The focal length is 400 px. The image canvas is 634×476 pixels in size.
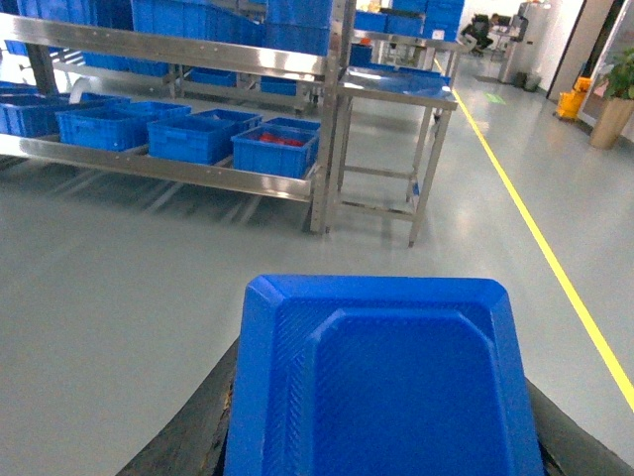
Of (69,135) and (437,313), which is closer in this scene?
(437,313)

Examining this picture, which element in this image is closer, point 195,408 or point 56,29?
point 195,408

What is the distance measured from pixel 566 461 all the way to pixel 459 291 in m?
0.031

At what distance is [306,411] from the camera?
0.061 meters

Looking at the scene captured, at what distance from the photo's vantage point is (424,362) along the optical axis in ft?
0.212

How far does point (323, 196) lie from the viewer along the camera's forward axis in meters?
2.051

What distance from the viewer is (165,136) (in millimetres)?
1914

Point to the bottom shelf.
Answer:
[189,171]

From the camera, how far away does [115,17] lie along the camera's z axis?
1.746m

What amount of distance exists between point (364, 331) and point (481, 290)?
23 mm

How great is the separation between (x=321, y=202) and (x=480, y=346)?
79.38 inches

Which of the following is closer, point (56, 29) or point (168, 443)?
point (168, 443)

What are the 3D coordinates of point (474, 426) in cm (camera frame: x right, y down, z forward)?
(2.3, 2.8, 6.3)

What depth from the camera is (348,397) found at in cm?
6.3

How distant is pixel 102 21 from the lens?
1688 mm

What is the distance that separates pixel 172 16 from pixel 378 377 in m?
1.956

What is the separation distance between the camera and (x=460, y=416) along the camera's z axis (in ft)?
0.206

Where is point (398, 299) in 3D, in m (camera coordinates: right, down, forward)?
(0.012, 0.009, 0.067)
